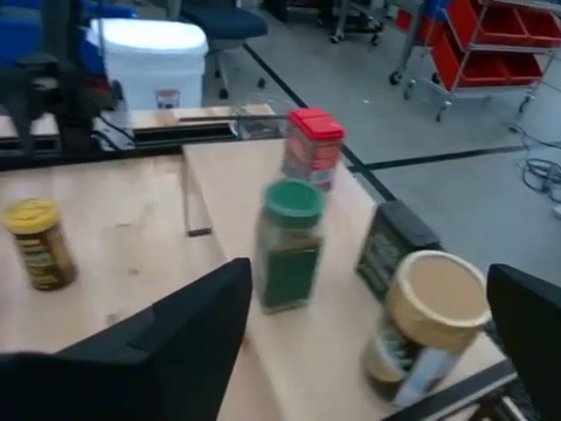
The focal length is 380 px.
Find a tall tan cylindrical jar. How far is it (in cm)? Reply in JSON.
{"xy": [434, 317], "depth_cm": 20.9}
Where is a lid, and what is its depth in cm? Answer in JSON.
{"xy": [32, 214], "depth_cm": 39.3}
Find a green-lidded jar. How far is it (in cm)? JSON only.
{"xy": [289, 233], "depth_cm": 26.3}
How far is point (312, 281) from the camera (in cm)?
30.8
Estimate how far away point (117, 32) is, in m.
1.533
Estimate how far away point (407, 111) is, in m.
3.038
